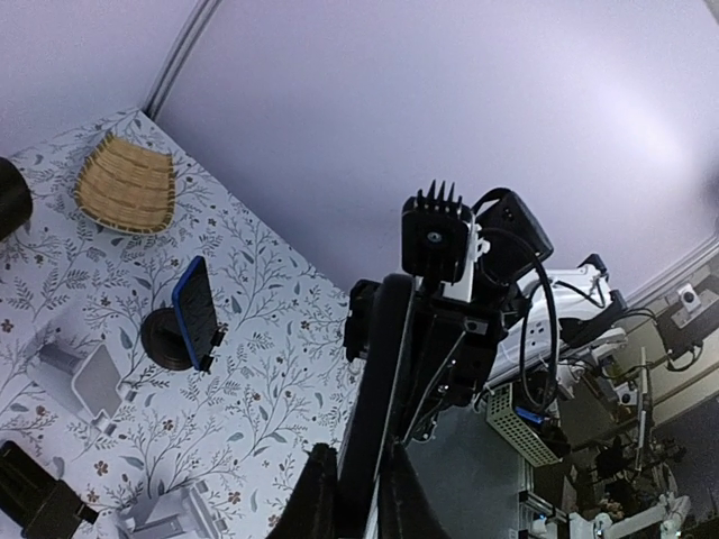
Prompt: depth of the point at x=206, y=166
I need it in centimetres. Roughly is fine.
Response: About 77 cm

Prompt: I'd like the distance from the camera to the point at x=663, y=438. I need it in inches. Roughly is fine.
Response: About 91 in

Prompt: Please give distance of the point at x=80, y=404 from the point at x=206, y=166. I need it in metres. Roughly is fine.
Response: About 0.57 m

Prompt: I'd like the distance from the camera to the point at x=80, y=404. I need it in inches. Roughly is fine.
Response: About 13 in

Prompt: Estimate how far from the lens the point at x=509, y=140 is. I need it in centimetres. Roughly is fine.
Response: About 61 cm

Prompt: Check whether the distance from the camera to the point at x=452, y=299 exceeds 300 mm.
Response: No

